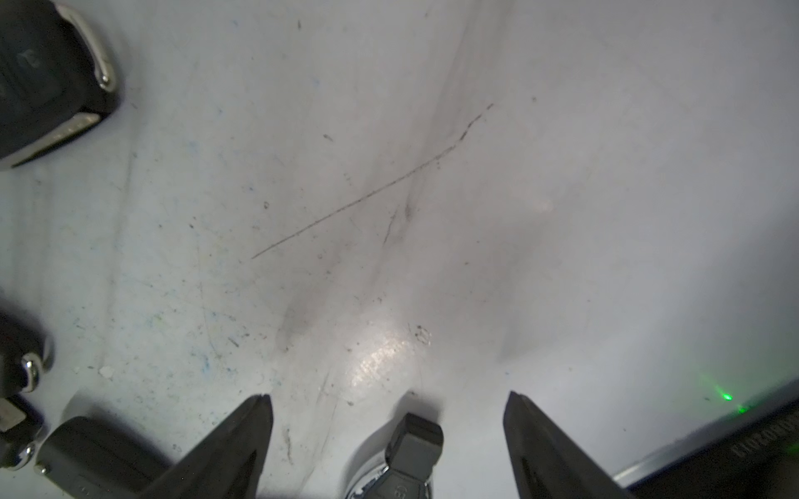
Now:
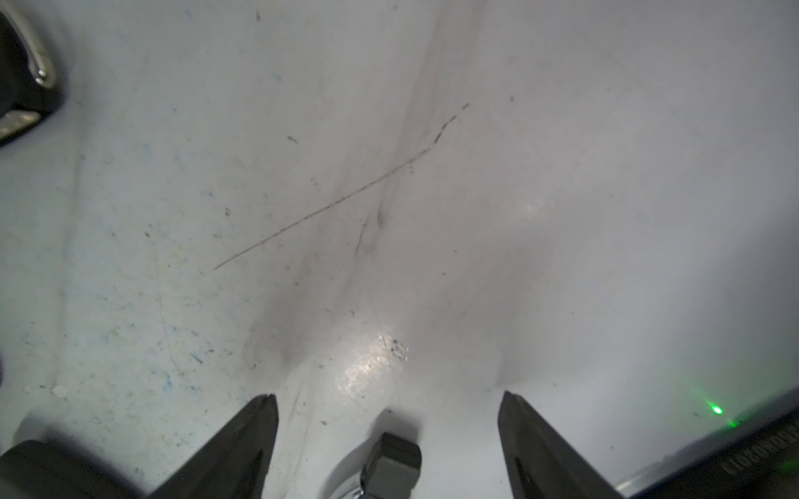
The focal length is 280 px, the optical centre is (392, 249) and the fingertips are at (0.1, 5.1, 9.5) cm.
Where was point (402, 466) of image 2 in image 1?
[426, 443]
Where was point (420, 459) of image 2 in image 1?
[442, 438]
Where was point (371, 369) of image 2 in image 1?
[396, 353]
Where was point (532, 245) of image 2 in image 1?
[548, 236]
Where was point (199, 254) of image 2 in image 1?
[238, 245]
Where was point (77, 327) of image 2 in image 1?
[124, 312]
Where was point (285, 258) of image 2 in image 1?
[318, 248]
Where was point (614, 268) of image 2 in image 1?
[625, 258]
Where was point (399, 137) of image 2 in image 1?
[427, 135]
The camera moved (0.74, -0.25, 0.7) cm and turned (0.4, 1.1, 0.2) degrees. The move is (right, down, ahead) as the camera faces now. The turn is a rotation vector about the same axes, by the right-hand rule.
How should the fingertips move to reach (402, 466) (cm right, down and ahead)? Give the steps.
Match in image 1: (426, 443)
Lens distortion: small
Corrected for the turn = (426, 443) rotated by (-0.4, -1.1, -0.2) degrees = (421, 445)
Disparity in y = 445 − 466 = -21 px
Pixels from centre = 445 − 249 = 196 px
Depth = (focal length × move down − pixels from centre × move ahead) / disparity = (280 × (-0.25) − 196 × 0.7) / (-21) = (-70 − 137.2) / (-21) = -207.2 / (-21) = 9.9 cm
Right of the camera ≈ 0.3 cm
Down from the camera ≈ 7.2 cm
Offset = (right, down, depth) − fingertips = (0.3, 7.2, 9.9) − (0.1, 5.1, 9.5) = (0.2, 2.1, 0.4) cm
Between the fingers? no
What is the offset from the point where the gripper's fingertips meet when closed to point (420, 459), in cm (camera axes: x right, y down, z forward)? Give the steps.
Match in image 1: (442, 438)
Lens distortion: small
Corrected for the turn = (442, 438) rotated by (-0.4, -1.1, -0.2) degrees = (437, 440)
Disparity in y = 440 − 459 = -19 px
Pixels from centre = 440 − 249 = 191 px
Depth = (focal length × move down − pixels from centre × move ahead) / disparity = (280 × (-0.25) − 191 × 0.7) / (-19) = (-70 − 133.7) / (-19) = -203.7 / (-19) = 10.7 cm
Right of the camera ≈ 1.1 cm
Down from the camera ≈ 7.5 cm
Offset = (right, down, depth) − fingertips = (1.1, 7.5, 10.7) − (0.1, 5.1, 9.5) = (1.0, 2.4, 1.2) cm
Between the fingers? no
